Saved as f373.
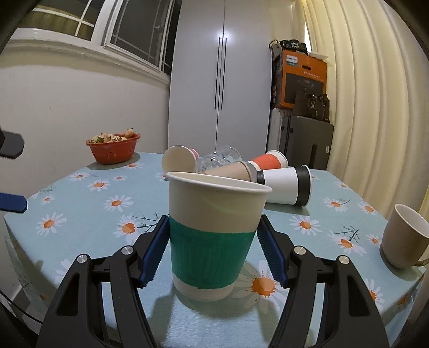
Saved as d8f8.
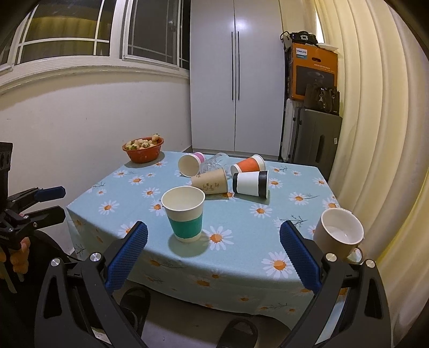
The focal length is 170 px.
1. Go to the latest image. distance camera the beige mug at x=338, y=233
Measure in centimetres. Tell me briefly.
It's about 25.4 cm away.
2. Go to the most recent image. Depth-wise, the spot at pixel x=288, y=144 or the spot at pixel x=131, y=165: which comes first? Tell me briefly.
The spot at pixel x=131, y=165 sits closer.
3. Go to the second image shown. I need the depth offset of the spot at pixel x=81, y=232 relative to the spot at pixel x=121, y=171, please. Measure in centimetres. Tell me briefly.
Approximately -20.6 cm.
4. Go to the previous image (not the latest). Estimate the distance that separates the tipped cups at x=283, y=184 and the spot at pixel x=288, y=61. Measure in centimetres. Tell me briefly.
roughly 133.0 cm
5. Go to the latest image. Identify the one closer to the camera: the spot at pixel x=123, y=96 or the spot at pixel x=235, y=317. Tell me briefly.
The spot at pixel x=235, y=317 is nearer the lens.
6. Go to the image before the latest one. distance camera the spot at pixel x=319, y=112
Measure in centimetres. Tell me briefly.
Depth: 95.2 cm.
